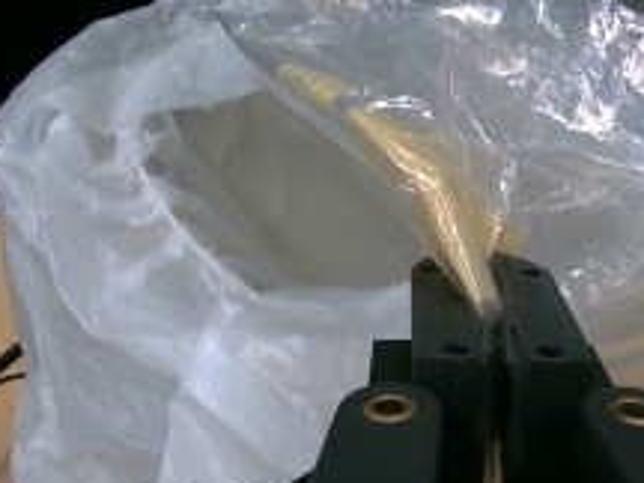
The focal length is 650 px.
- In this picture, how far from the camera is the spot at pixel (58,365) in centimetres? Leave out the unit.
= 19
- Give me the depth of the spot at pixel (526,457). (in centimetres) Leave out the unit.
= 8
- The spot at pixel (10,162) — depth in centimetres? Leave out the unit.
= 21
- Say which is nearer to the lens: the spot at pixel (195,49) or the spot at pixel (478,254).
= spot at pixel (478,254)
- How far into the scene is the spot at pixel (73,430), counting from the camera in centimetres? Leave out the unit.
= 18
